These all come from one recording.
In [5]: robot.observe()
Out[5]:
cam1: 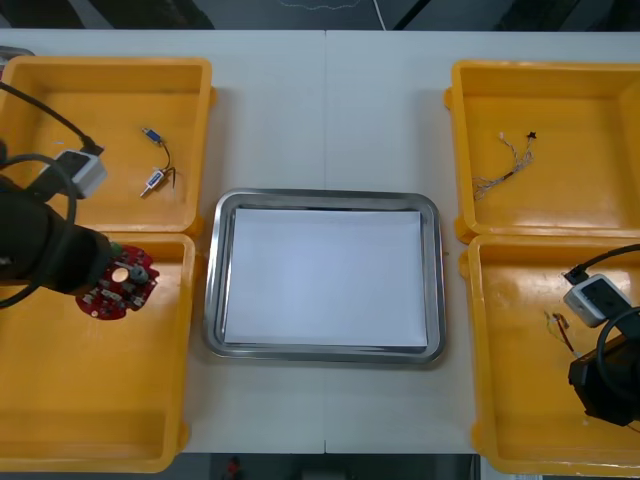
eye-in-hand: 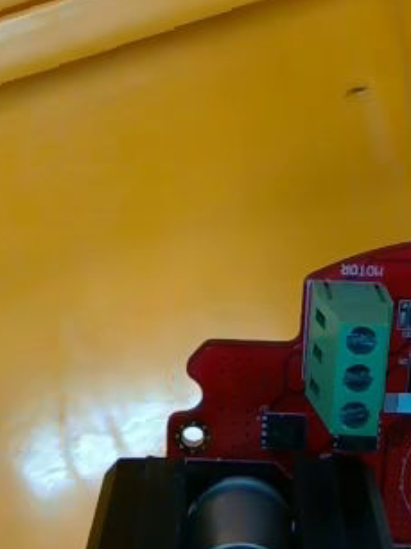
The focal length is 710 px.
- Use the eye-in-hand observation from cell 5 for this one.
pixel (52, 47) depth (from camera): 164 mm
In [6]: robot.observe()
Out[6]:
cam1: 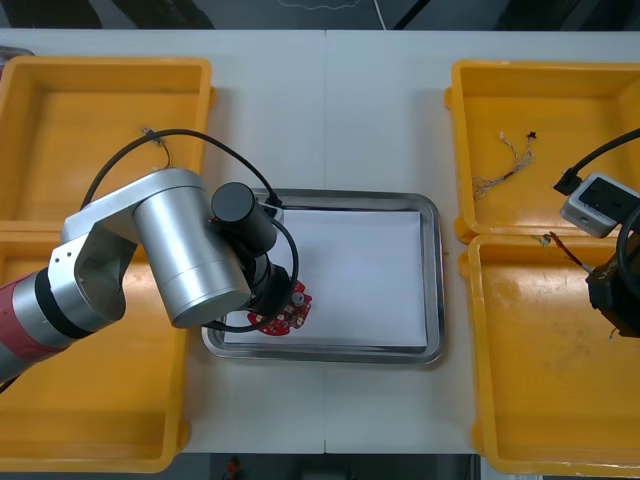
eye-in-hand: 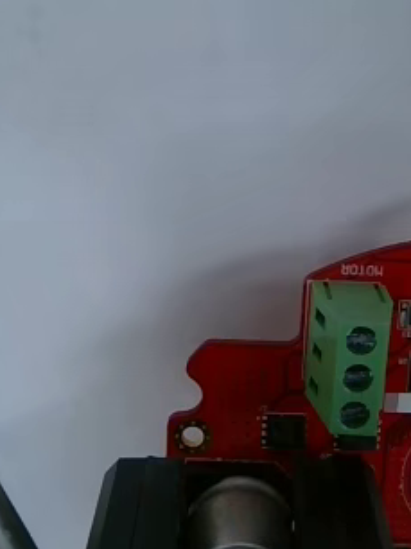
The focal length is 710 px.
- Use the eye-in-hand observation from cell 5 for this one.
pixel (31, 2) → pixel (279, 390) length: 109 mm
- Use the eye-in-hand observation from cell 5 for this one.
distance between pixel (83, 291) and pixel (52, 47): 121 mm
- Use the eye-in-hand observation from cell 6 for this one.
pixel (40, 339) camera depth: 132 mm
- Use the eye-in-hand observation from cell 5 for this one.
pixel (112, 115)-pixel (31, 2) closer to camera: pixel (31, 2)
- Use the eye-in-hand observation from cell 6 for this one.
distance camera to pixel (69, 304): 129 mm
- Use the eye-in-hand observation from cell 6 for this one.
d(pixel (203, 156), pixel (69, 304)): 36 mm
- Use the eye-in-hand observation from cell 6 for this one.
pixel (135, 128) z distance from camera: 114 mm
